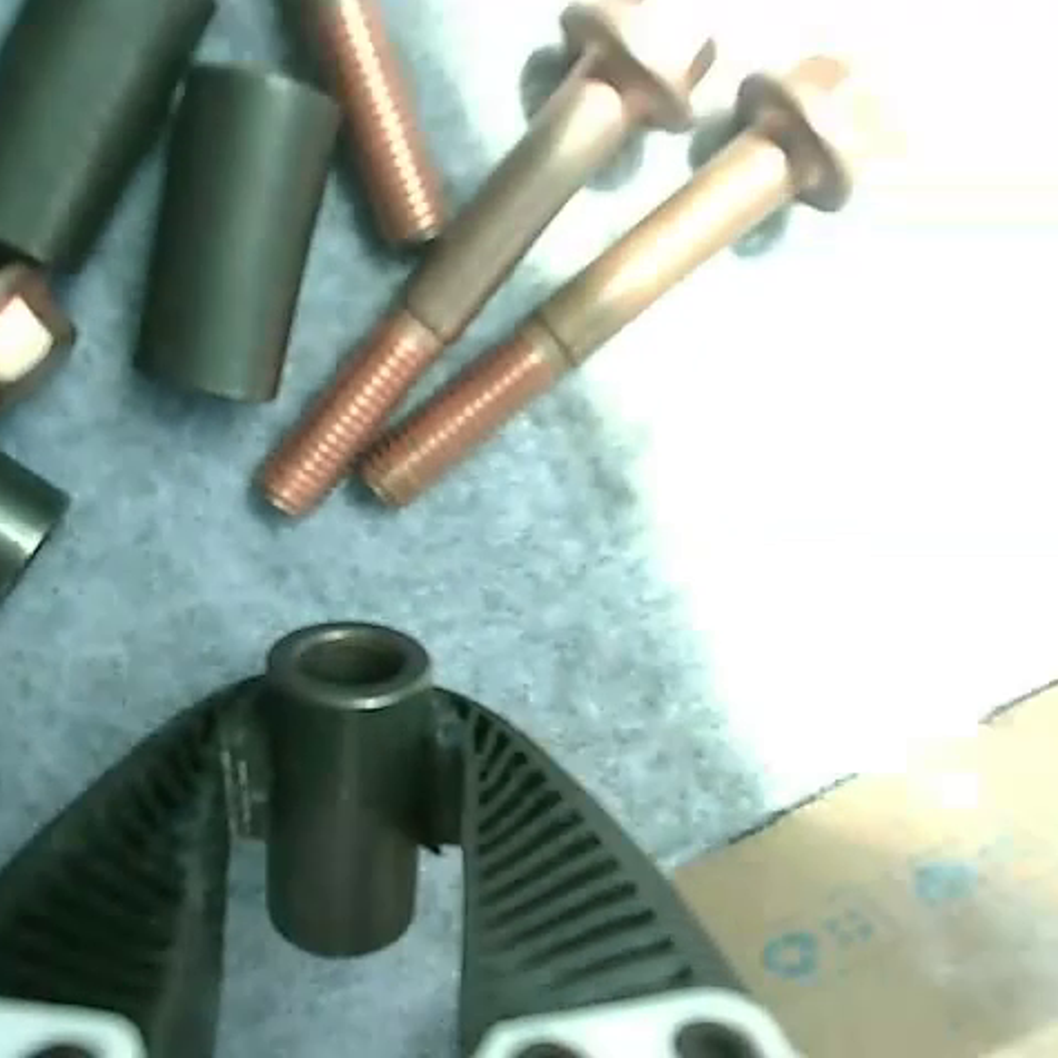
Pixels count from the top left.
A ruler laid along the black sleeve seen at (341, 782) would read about 39 mm.
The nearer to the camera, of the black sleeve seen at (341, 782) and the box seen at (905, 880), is the black sleeve.
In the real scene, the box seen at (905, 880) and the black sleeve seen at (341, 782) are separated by 80 mm, point to point.
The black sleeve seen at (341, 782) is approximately 18 mm in width.
